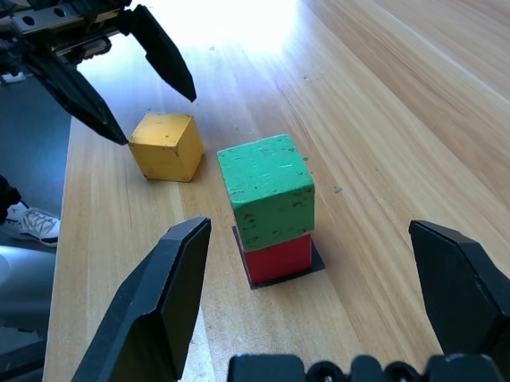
<question>Is the yellow block at (165, 145) positioned on the right or on the left of the red block at (272, 262), as seen in the image?</question>
<answer>Left</answer>
<question>Assess: is the green block at (266, 176) too wide for a finger spread of 0.06 m? (yes/no)</question>
<answer>No</answer>
<question>With an aperture of 0.03 m, is the gripper too narrow for the yellow block at (165, 145)? (yes/no)</question>
<answer>Yes</answer>
<question>Which horizontal direction does the yellow block at (165, 145) take toward the green block at (266, 176) in this image, right or left?</question>
<answer>Right</answer>
<question>Seen from the camera, does the green block at (266, 176) have to move closer or farther to get over to the yellow block at (165, 145)?</question>
<answer>Farther</answer>
